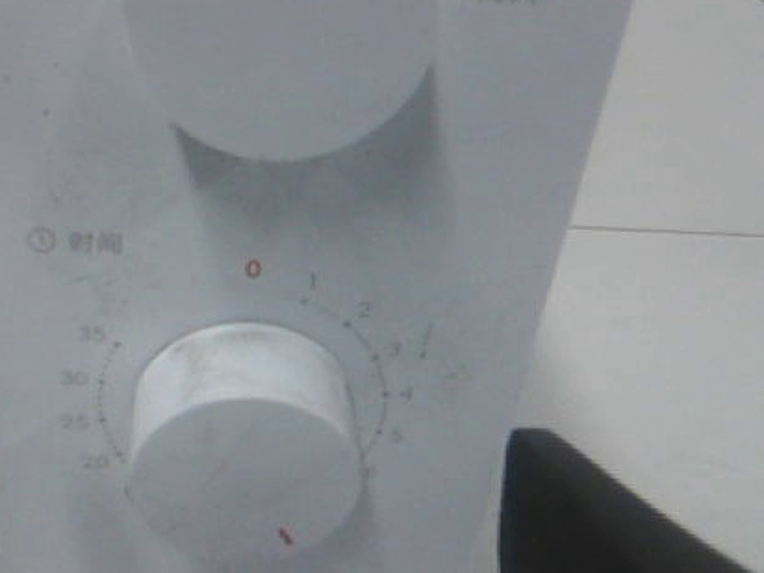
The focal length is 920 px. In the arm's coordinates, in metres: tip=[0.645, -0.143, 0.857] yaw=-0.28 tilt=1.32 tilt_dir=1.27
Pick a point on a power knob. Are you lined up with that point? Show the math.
Power knob: pixel (286, 0)
Where the gripper would land, going straight down: below the picture
Offset right in the picture ≈ 0.000 m
Offset up in the picture ≈ 0.022 m
Picture right, in the arm's axes = (cos(yaw), sin(yaw)) = (cos(-0.28), sin(-0.28)) = (0.961, -0.276)
Picture up, in the arm's axes = (-sin(yaw), cos(yaw)) = (0.276, 0.961)
Move = offset right * picture right + offset up * picture up = 0.000 * (0.961, -0.276) + 0.022 * (0.276, 0.961) = (0.006, 0.021) m
New position = tip + move = (0.645, -0.143) + (0.006, 0.021) = (0.651, -0.122) m
Length of the move = sqrt(0.006^2 + 0.021^2) = 0.022 m
Lined up (within 0.02 m)? 0.022 >= 0.02, so no
